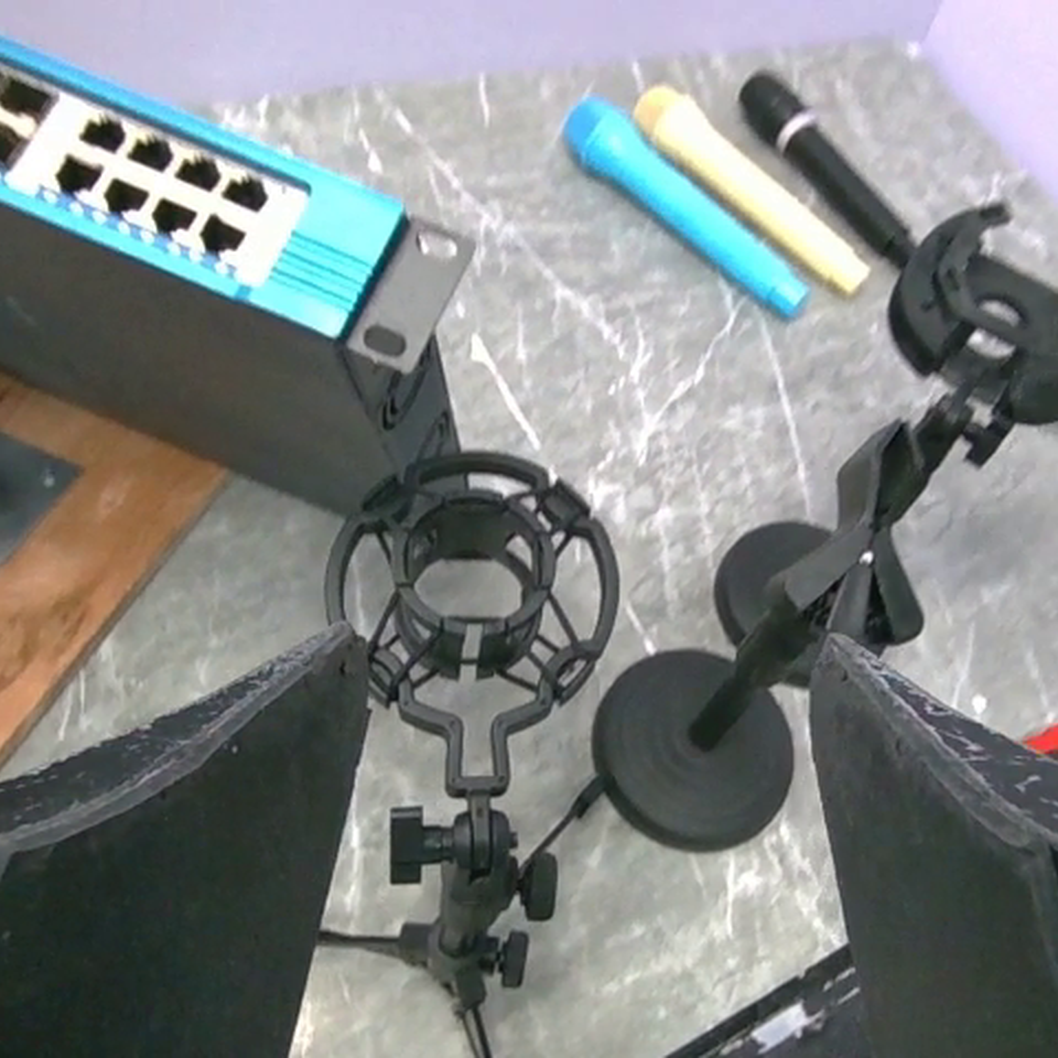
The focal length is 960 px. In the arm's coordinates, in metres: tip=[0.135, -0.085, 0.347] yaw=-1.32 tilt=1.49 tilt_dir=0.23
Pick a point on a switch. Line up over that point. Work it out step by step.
Switch: at (27, 256)
Going straight down, the gripper lands at: (458, 924)
Offset right in the picture ≈ -0.159 m
Offset up in the picture ≈ 0.161 m
Picture right, in the arm's axes = (cos(yaw), sin(yaw)) = (cos(-1.32), sin(-1.32)) = (0.248, -0.969)
Picture up, in the arm's axes = (-sin(yaw), cos(yaw)) = (0.969, 0.248)
Move = offset right · picture right + offset up · picture up = -0.159 · (0.248, -0.969) + 0.161 · (0.969, 0.248) = (0.117, 0.194) m
Target = tip + move = (0.135, -0.085) + (0.117, 0.194) = (0.252, 0.109) m
Distance to move = √(0.117² + 0.194²) = 0.227 m
Lined up to begin with (within 0.02 m)? 0.227 ≥ 0.02, so no
